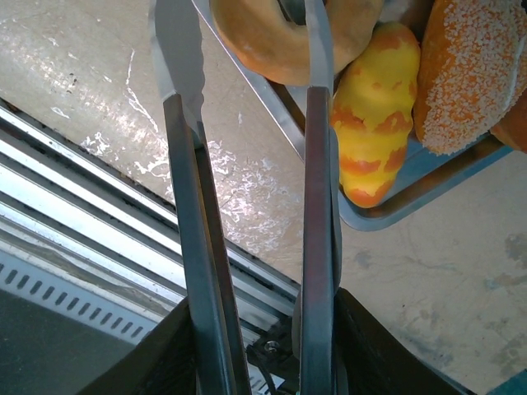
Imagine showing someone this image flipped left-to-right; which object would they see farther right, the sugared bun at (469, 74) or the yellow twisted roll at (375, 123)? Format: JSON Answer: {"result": "the yellow twisted roll"}
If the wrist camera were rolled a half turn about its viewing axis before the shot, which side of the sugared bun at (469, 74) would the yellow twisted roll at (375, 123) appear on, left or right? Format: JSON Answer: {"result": "right"}
